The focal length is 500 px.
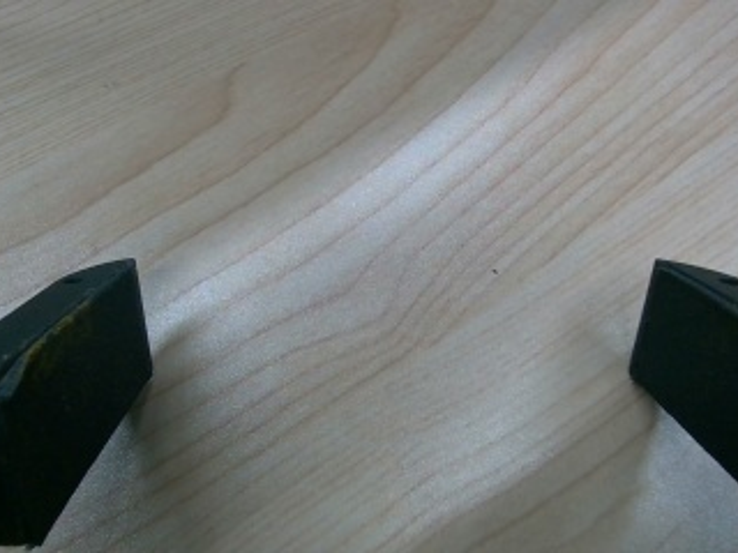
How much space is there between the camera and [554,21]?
0.159 metres

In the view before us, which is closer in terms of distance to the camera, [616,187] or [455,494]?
[455,494]

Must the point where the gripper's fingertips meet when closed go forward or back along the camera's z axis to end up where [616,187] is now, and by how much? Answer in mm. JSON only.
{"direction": "forward", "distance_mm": 22}

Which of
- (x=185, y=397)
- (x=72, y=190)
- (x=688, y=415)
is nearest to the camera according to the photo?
(x=688, y=415)

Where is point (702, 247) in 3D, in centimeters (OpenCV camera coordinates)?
(8.3, -0.7, 12.7)

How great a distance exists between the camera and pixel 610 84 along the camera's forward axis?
0.149 metres

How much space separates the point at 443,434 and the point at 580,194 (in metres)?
0.072

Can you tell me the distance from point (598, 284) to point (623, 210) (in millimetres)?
23

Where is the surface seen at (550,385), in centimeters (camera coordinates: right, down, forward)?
(4.0, 2.4, 11.1)

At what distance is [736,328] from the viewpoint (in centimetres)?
7.3

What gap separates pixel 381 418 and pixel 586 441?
43 millimetres

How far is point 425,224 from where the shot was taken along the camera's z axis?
0.416ft

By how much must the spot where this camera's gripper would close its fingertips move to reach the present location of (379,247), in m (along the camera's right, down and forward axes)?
(-0.003, -0.009, 0.012)

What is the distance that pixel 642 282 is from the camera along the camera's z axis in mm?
123

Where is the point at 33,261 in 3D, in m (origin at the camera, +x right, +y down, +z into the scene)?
(-0.082, -0.004, 0.119)

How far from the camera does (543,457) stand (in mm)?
105

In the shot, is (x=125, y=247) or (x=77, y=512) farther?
(x=125, y=247)

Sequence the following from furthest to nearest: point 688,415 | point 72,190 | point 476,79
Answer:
point 476,79
point 72,190
point 688,415

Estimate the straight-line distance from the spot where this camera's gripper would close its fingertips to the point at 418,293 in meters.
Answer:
0.010

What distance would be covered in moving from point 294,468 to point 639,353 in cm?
7.4

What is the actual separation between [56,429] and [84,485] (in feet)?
0.145

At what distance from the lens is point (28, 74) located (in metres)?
0.143

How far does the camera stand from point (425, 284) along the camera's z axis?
120 millimetres

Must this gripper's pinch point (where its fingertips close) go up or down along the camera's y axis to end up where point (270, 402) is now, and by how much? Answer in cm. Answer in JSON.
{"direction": "down", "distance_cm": 2.5}

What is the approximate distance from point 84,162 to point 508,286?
115mm

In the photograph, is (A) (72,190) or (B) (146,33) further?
(B) (146,33)

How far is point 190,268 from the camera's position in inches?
4.71
